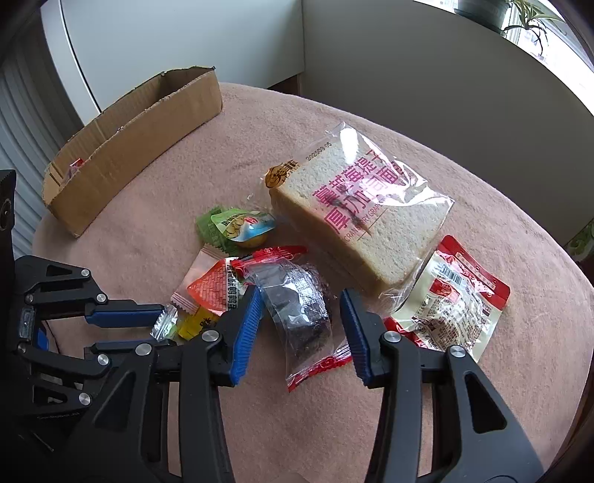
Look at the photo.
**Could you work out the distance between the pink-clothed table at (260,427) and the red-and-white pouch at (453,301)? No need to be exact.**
approximately 14 cm

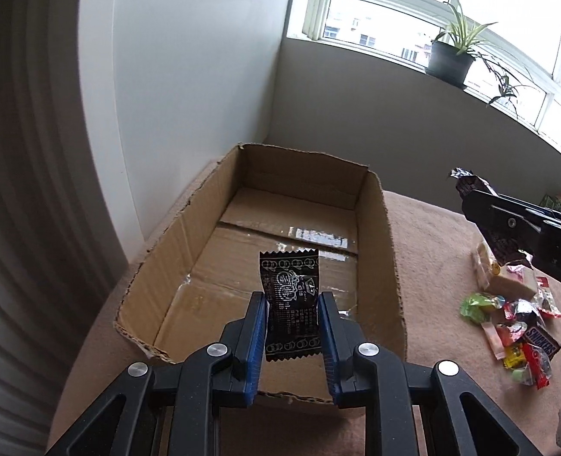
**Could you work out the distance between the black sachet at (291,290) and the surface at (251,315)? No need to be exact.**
approximately 3 cm

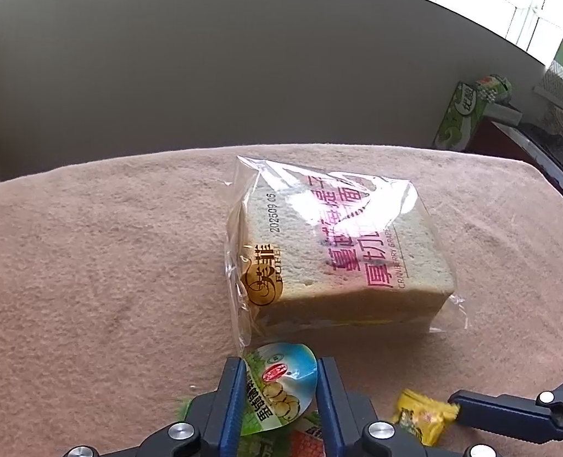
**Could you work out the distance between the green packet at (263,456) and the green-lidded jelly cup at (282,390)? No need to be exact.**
approximately 3 cm

